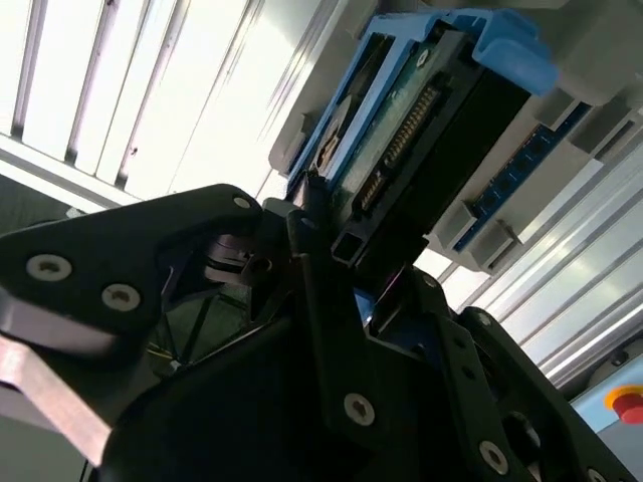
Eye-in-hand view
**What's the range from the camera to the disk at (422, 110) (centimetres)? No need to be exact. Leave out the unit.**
10

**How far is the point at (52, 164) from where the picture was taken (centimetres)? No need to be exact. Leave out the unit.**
31

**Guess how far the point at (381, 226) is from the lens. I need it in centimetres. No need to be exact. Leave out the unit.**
11

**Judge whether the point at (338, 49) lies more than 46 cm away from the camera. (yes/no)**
no

